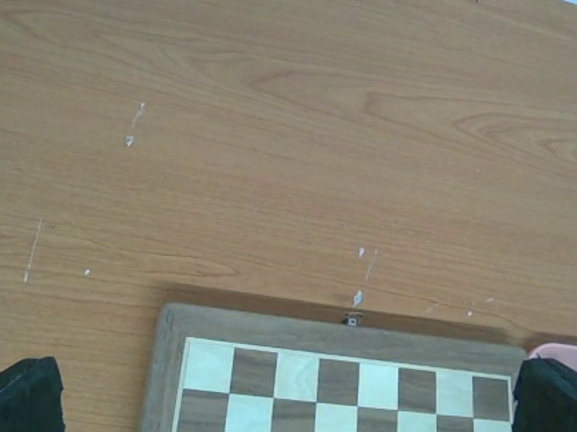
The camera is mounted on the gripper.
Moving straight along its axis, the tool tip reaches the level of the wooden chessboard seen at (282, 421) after 0.192 meters.
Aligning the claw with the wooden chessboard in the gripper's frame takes 0.004 meters to the left and 0.216 meters down.
